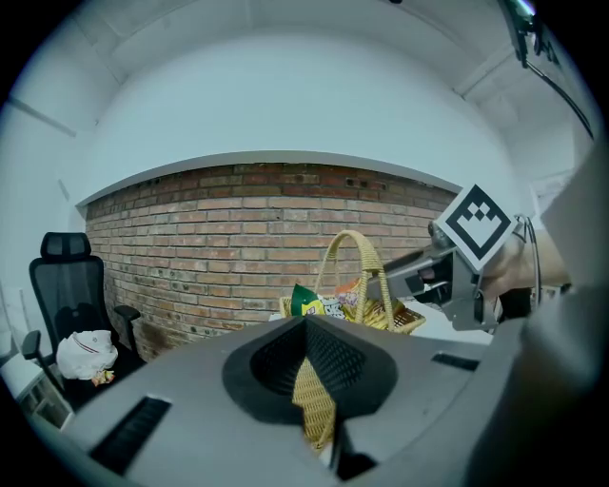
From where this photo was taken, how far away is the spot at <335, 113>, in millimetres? around 504 millimetres
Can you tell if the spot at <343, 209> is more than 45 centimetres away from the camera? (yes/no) yes
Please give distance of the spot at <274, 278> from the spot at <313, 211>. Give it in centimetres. around 34.9 centimetres
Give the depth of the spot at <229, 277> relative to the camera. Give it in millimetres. around 613 millimetres
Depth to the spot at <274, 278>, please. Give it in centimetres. around 62.9 centimetres
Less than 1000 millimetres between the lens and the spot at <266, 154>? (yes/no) yes
